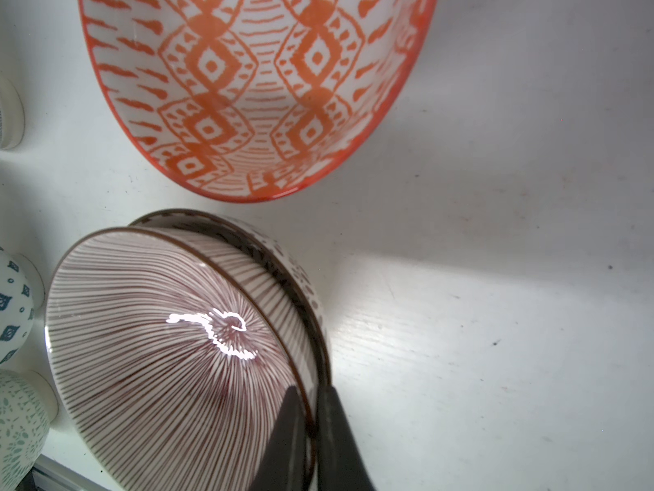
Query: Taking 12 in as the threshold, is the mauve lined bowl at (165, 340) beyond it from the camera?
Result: No.
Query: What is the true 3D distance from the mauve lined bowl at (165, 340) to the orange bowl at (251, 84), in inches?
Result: 4.8 in.
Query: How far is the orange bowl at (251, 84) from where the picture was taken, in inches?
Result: 5.0 in.
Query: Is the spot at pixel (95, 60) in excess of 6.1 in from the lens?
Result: No.
